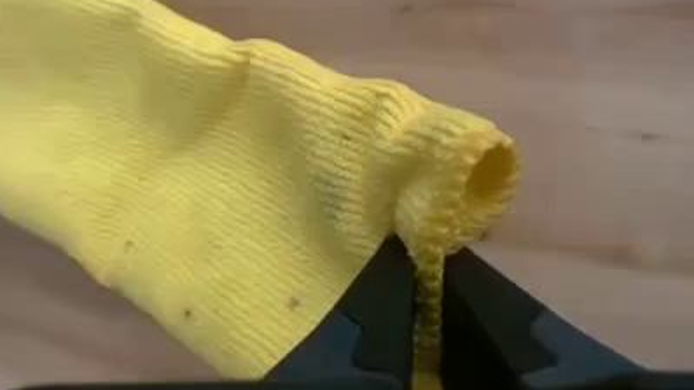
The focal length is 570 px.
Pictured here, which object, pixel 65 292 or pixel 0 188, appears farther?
pixel 65 292

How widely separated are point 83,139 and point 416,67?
9.6 cm

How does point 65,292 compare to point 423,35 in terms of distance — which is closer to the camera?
point 423,35

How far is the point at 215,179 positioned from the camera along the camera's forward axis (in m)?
0.145

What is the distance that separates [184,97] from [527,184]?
94 millimetres

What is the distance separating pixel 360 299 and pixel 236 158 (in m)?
0.074

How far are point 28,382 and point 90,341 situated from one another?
0.029 m

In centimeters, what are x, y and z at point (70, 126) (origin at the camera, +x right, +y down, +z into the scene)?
(-7.8, -2.0, 16.3)

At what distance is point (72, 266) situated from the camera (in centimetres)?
19.1

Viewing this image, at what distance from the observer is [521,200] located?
0.508 feet

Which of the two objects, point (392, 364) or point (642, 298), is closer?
point (392, 364)

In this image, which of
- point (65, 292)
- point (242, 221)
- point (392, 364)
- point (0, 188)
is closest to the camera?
point (392, 364)

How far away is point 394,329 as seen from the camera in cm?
7.0

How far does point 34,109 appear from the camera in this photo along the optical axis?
0.167 m

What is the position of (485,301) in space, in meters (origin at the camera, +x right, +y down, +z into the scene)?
(0.019, 0.014, 0.077)

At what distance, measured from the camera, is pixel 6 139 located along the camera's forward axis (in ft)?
0.554

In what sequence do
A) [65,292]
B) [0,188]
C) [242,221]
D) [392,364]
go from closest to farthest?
[392,364], [242,221], [0,188], [65,292]

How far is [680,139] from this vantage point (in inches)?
5.64

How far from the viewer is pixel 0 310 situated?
0.656 feet

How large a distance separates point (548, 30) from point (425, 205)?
0.249 feet

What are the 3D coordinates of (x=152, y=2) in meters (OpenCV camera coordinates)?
(-0.051, -0.051, 0.149)

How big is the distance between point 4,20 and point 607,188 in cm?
17.4

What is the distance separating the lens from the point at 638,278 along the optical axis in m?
0.150
